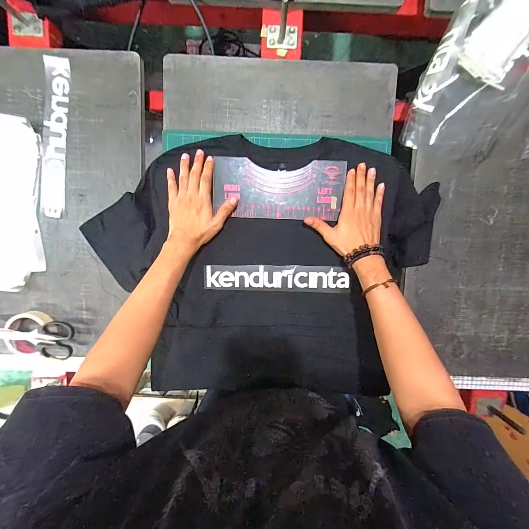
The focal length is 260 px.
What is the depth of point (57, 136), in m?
0.505
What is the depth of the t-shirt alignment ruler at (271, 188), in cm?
50.4
